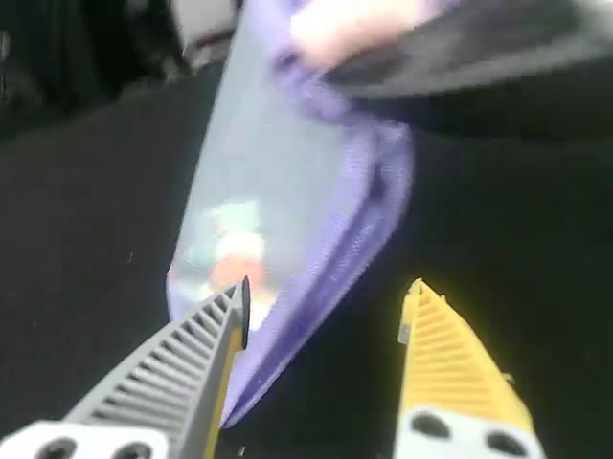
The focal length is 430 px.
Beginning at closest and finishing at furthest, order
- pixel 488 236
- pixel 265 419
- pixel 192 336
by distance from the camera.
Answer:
pixel 192 336 → pixel 265 419 → pixel 488 236

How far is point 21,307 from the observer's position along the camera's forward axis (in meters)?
0.345

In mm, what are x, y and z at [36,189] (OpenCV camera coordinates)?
(-256, -34, 433)

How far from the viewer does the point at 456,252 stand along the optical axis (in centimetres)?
33.7

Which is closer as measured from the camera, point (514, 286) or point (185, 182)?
point (514, 286)

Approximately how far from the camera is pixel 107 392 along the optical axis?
0.086 metres

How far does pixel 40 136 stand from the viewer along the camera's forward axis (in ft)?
1.590

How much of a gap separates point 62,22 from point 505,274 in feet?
4.177

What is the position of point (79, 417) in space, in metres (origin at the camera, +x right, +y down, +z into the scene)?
(-0.039, 0.035, 0.078)

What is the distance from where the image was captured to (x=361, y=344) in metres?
0.296

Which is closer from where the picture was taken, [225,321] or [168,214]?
[225,321]

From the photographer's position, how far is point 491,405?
9.0 cm

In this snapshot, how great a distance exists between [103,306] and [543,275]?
1.074ft

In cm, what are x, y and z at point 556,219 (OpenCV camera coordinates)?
(20.5, -0.4, 34.3)

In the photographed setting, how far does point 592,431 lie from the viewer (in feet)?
0.802

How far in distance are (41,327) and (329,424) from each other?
0.743ft

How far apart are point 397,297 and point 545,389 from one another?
10.3 cm

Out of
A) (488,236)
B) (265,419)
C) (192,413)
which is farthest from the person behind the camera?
(488,236)

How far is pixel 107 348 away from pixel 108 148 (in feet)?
0.766

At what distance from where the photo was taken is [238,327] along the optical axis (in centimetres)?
12.1

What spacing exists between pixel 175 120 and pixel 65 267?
20.2cm

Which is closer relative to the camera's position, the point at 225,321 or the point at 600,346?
the point at 225,321

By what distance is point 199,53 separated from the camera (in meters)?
1.620
